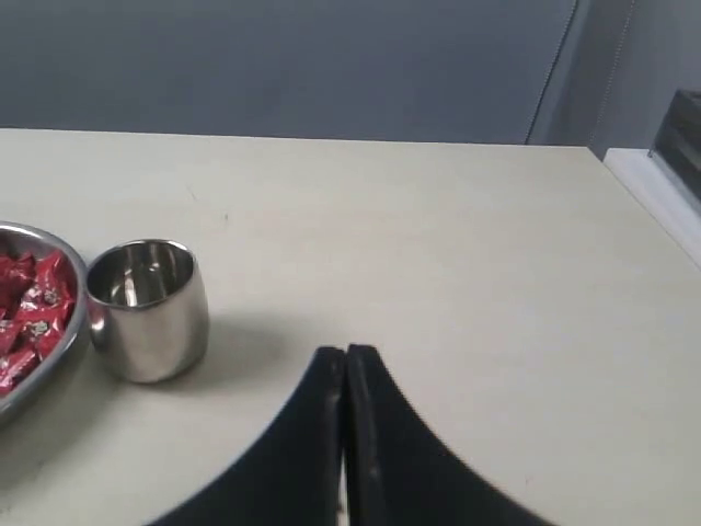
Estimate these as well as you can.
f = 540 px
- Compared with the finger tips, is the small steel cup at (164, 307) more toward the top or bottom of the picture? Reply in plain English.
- The small steel cup at (164, 307) is nearer the top of the picture than the finger tips.
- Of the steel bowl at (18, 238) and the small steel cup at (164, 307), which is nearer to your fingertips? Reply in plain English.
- The small steel cup sits closer.
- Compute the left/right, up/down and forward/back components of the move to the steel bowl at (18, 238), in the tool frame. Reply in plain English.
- Shift 25.6 cm to the left, 7.7 cm down and 30.3 cm forward.
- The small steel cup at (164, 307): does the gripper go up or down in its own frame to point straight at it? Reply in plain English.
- You'd move down.
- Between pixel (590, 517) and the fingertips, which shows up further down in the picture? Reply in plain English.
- Pixel (590, 517) is further down in the picture.
